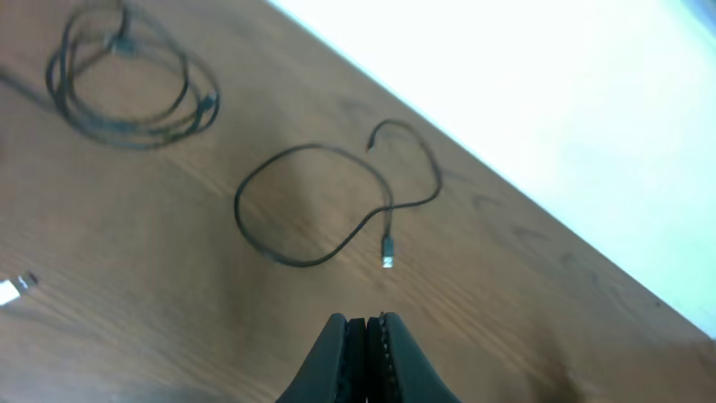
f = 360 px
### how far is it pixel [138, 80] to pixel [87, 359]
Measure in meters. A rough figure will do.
About 0.31 m.

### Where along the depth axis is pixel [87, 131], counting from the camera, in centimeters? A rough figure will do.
Looks like 39 cm.

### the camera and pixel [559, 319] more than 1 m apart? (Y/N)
N

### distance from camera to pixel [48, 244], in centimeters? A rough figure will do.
Looks like 33 cm.

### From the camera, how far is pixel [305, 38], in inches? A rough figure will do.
I'd estimate 24 in.

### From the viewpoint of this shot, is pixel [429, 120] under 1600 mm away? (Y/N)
Y

